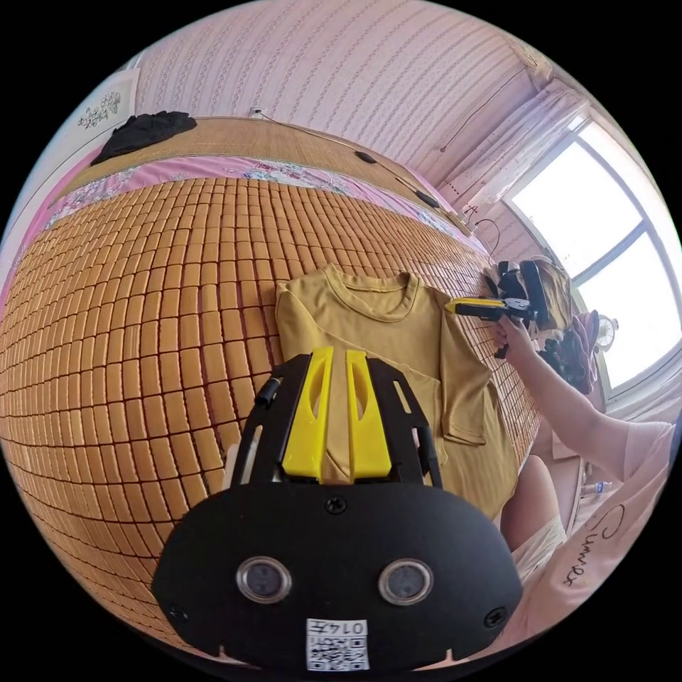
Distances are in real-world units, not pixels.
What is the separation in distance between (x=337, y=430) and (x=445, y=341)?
270mm

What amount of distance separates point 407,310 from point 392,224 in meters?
0.297

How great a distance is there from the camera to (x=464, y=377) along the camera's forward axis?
34.1 centimetres

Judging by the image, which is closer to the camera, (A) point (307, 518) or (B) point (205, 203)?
(A) point (307, 518)

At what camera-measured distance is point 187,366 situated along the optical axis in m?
0.161

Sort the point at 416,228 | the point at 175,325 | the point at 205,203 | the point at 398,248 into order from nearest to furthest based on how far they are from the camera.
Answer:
the point at 175,325, the point at 205,203, the point at 398,248, the point at 416,228

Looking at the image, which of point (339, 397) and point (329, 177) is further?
point (329, 177)

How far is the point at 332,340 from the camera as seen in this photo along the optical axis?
0.808ft

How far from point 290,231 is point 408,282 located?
0.231 m

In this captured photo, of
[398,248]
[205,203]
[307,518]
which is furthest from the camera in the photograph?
[398,248]

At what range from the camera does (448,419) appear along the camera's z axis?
0.275 metres

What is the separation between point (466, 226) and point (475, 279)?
52.3cm

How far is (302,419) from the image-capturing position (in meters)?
0.077

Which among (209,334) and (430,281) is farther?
(430,281)

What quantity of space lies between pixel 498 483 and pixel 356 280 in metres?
0.486

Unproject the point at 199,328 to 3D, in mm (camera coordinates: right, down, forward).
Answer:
(-152, -21, 180)

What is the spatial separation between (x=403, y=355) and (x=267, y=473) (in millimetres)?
264

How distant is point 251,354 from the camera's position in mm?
195

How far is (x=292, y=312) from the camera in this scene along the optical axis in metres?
0.208

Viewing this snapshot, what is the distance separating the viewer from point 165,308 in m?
0.166

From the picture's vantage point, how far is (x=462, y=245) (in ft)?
2.400

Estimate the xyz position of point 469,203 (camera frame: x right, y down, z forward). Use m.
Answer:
(1.055, -1.214, 1.222)

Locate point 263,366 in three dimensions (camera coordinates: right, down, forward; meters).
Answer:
(-0.082, 0.019, 0.197)
